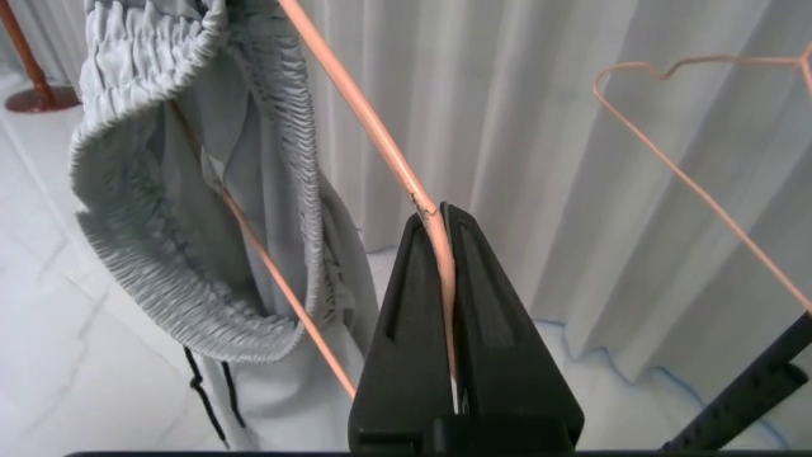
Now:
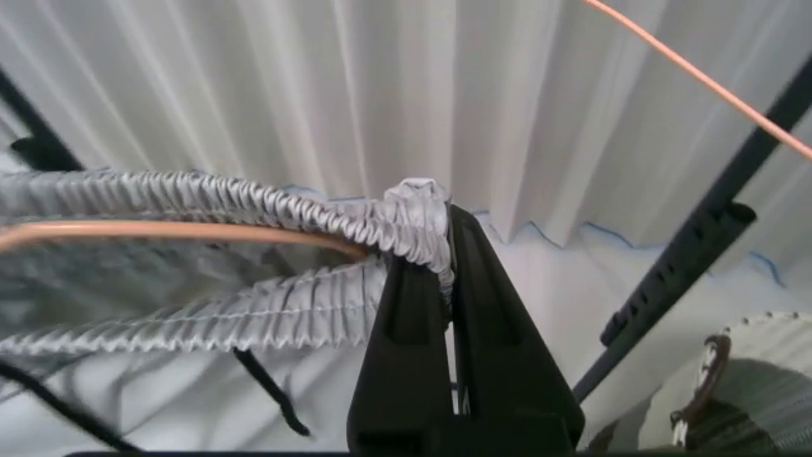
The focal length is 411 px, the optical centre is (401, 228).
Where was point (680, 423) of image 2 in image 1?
out of view
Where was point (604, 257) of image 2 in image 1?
[673, 408]
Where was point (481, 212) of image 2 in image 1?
[557, 324]
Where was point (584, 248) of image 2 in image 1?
[653, 391]
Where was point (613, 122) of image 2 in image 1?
[708, 278]
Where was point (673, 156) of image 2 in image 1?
[766, 329]
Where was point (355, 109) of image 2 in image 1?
[474, 201]
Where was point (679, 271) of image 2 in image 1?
[734, 412]
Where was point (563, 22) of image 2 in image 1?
[677, 181]
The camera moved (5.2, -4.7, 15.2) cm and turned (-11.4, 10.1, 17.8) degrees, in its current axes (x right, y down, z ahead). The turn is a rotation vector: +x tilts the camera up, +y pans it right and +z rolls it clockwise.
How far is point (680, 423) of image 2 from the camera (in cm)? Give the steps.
In image 1: out of view, so can't triangulate
Depth by eye: about 49.5 cm
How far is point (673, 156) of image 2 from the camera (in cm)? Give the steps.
In image 1: (766, 329)
Lens distortion: too large to triangulate
Depth by eye: about 100.4 cm
